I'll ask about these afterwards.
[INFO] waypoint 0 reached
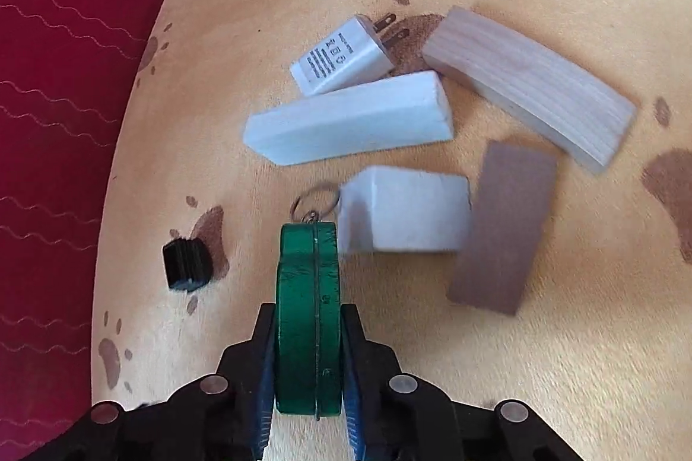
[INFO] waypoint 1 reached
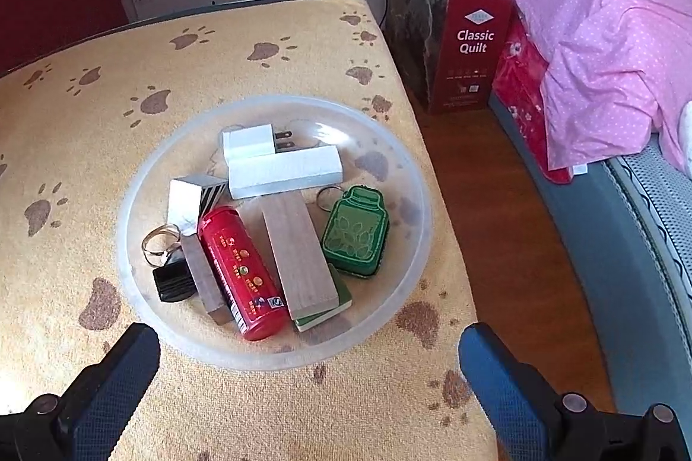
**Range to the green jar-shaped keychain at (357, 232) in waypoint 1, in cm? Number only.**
24.8

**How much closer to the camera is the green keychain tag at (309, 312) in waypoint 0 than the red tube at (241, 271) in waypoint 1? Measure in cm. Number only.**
12.0

